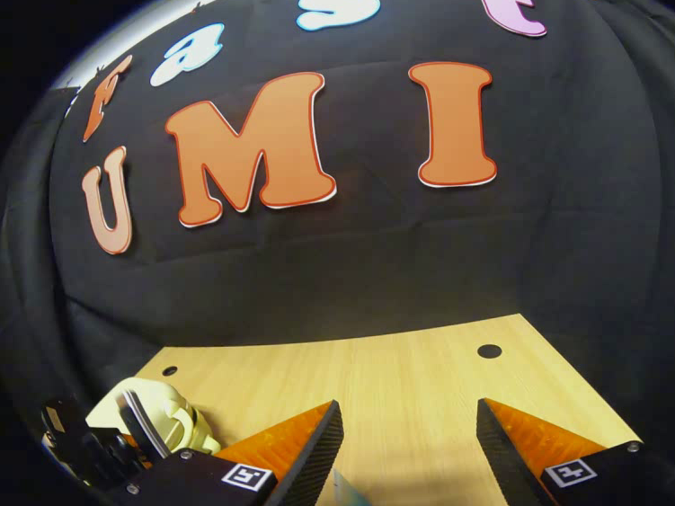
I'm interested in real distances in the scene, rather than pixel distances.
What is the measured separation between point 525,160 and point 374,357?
1.869 feet

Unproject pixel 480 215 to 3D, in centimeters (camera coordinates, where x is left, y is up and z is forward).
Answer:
(-27.8, 9.1, 51.9)

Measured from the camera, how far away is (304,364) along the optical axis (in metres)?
0.611

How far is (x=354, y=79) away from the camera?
0.441m

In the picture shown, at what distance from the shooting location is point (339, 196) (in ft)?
1.753

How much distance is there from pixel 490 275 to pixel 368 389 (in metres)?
0.381

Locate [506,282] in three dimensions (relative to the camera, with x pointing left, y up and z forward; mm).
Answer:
(-380, -72, 573)

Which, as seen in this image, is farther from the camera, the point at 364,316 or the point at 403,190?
the point at 364,316

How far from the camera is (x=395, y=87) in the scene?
440mm

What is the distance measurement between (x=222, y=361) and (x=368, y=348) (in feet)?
1.312

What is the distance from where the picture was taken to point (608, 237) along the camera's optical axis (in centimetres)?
43.8

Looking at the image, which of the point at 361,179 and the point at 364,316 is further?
the point at 364,316

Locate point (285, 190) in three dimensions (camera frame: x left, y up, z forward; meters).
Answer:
(0.103, 0.134, 0.538)

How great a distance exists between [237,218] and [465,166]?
1.503 ft

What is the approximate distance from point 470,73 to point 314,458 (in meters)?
0.630

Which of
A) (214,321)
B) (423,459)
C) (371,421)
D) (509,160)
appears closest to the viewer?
(423,459)

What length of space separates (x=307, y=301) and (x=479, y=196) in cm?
44.2

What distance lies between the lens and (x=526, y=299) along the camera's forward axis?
23.03 inches

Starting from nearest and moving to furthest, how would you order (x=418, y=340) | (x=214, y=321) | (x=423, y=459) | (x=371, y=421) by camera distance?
(x=423, y=459) < (x=371, y=421) < (x=418, y=340) < (x=214, y=321)

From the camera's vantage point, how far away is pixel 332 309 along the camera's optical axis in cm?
64.2

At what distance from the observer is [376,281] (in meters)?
0.603

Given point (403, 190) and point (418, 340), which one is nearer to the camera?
point (403, 190)

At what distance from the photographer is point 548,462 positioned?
0.177ft
